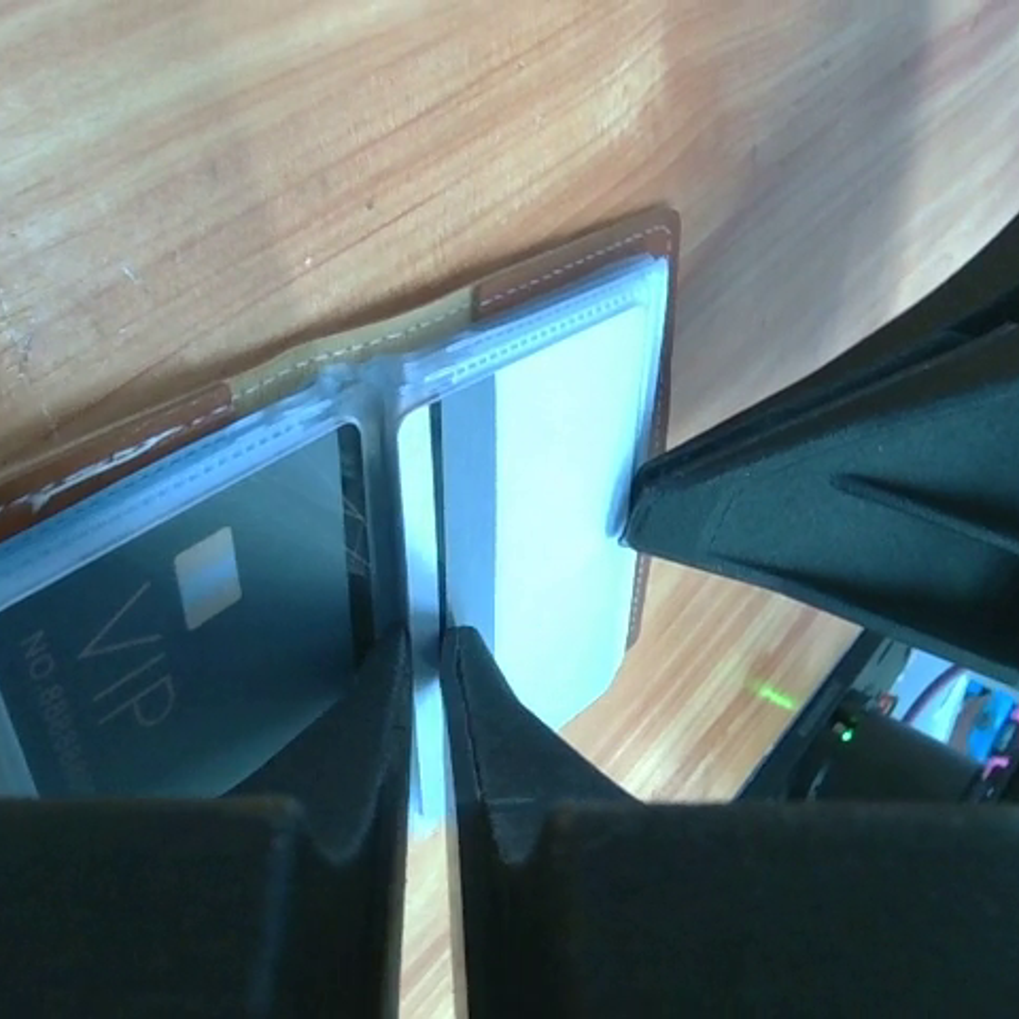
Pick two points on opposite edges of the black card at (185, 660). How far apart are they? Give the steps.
True size ≈ 5.0 cm
Endpoints: (25, 748), (366, 562)
Size in pixels = √((366 − 25)² + (748 − 562)²) = 388 px
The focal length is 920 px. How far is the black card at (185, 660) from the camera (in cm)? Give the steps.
Distance from the camera = focal length × true size / size in pixels = 920 × 5.0 / 388 = 11.9 cm
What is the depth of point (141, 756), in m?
0.11
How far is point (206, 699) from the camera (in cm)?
11.9
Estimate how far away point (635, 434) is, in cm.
17.3
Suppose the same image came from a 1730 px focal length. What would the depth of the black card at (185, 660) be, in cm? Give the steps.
Distance from the camera = focal length × true size / size in pixels = 1730 × 5.0 / 388 = 22.3 cm
